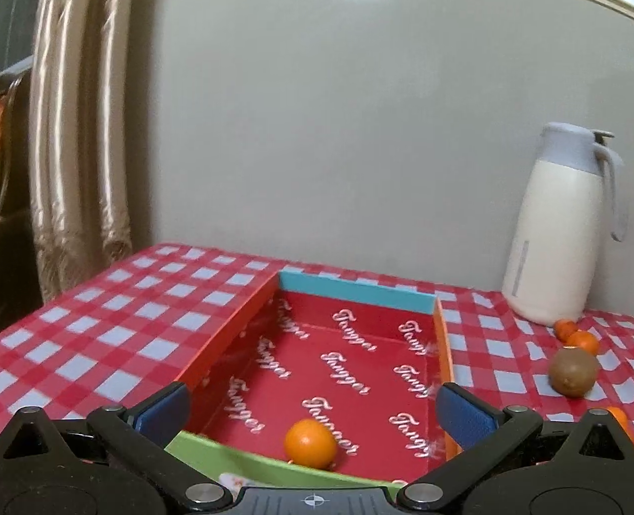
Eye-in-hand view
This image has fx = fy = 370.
The distance from the camera to the surface at (28, 337) is 12 inches.
Between the surface at (126, 273) and the surface at (226, 184), the one lying at greater depth is the surface at (226, 184).
The camera is separated from the surface at (383, 407) by 11 inches.
